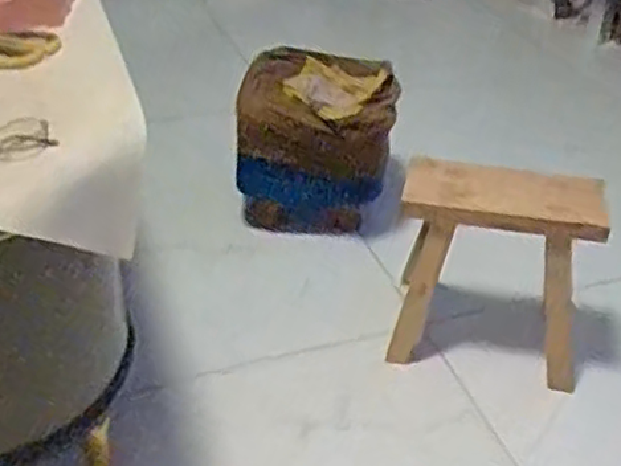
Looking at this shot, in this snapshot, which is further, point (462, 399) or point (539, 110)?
point (539, 110)

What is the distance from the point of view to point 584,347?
3.903 ft

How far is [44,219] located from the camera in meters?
0.753

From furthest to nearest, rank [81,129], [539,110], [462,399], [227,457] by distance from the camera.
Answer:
[539,110], [462,399], [227,457], [81,129]

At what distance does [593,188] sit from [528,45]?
3.803ft

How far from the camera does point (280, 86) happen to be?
1.310m

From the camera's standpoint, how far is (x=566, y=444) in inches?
43.74

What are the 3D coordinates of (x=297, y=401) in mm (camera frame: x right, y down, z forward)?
(-18, 232, 1160)

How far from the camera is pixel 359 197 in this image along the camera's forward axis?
1.369 m

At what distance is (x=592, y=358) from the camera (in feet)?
3.901

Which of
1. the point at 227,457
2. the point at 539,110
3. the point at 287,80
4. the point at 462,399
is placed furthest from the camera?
the point at 539,110

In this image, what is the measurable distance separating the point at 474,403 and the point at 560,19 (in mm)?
1295

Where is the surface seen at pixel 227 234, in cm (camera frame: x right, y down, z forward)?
(-13.5, 0.3, 137.3)

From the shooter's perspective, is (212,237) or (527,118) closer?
(212,237)

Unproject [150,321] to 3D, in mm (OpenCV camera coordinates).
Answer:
(-227, 125, 1205)

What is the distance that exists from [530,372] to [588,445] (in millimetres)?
124

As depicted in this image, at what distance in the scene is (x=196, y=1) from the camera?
2354 millimetres

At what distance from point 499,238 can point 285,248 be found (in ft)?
1.241

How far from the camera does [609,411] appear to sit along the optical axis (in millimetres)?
1146

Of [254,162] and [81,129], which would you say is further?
[254,162]

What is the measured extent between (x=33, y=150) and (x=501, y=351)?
716 millimetres

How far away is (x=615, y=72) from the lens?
6.615 feet

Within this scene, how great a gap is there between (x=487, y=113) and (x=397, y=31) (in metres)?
0.338
